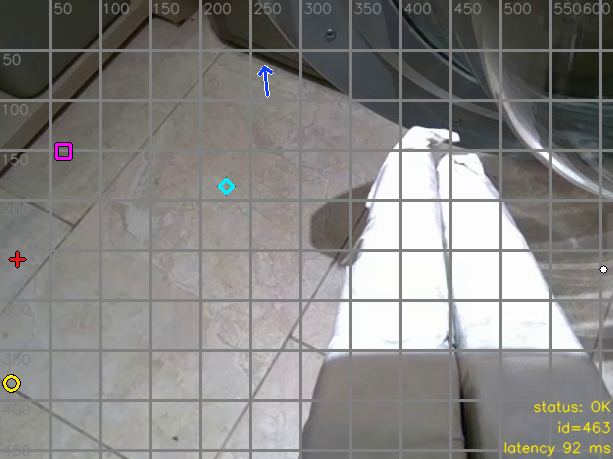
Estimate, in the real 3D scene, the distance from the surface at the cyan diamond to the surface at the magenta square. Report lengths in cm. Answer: 26.3 centimetres
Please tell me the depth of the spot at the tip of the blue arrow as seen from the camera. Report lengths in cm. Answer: 102.8 centimetres
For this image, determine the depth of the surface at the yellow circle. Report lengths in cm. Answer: 83.3 centimetres
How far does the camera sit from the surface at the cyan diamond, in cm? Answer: 93.3 centimetres
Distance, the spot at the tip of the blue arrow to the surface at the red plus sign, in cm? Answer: 45.9 centimetres
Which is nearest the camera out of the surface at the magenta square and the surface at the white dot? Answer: The surface at the white dot
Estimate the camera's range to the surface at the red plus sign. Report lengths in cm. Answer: 91.4 centimetres
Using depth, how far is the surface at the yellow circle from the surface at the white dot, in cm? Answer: 77.1 centimetres
